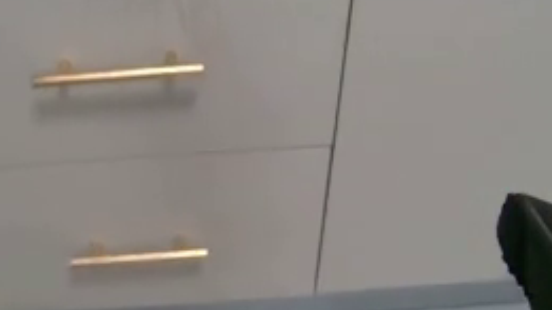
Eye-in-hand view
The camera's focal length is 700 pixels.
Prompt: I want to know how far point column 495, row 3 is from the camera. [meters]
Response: 0.617

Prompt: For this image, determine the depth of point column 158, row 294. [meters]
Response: 0.769

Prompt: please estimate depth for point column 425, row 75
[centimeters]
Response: 64.9

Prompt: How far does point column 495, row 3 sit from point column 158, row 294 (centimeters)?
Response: 44.7

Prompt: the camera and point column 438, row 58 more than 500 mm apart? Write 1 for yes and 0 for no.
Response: 1

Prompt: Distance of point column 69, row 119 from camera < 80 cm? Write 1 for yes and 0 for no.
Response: 1

